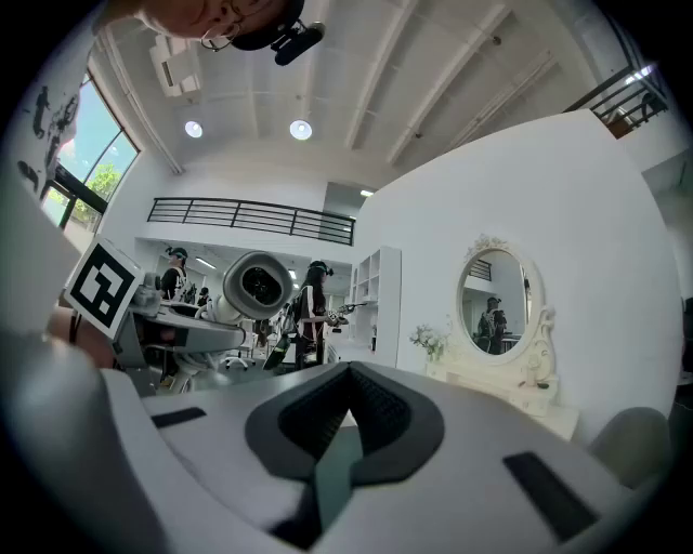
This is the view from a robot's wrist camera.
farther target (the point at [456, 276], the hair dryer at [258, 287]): The point at [456, 276].
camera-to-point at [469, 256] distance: 88.6 centimetres.
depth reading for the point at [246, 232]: 355.7 centimetres.
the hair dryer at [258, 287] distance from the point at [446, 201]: 150.2 centimetres.
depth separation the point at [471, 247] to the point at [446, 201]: 29.2 centimetres.
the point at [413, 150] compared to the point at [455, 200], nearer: The point at [455, 200].
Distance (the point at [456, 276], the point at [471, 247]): 21.7 centimetres.
